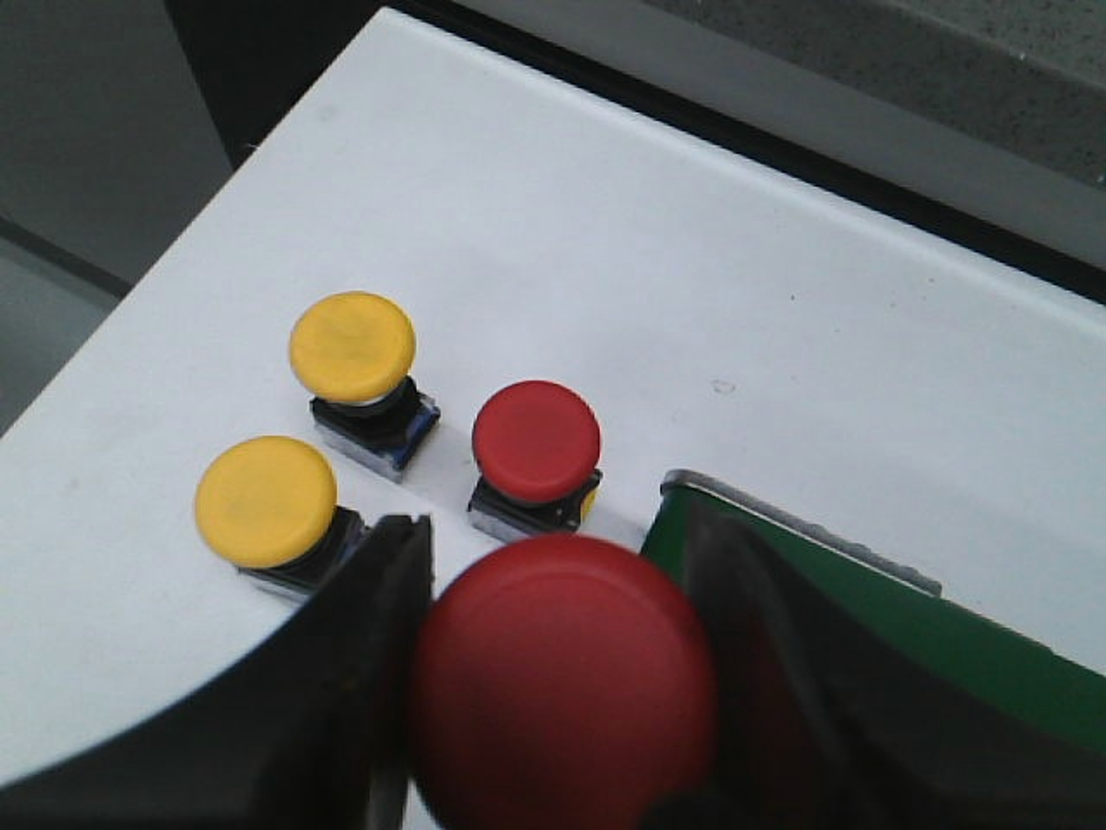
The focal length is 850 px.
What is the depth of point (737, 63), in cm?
36.5
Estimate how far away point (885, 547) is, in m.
0.316
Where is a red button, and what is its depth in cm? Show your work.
Position in the image: (536, 433)
Edges: (474, 441), (598, 441)
Size in pixels = 598 − 474 = 124 px
Actual size ≈ 3.6 cm
Depth = focal length × actual size ÷ size in pixels = 850 × 3.6 ÷ 124 = 24.7 cm
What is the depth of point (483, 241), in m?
0.369
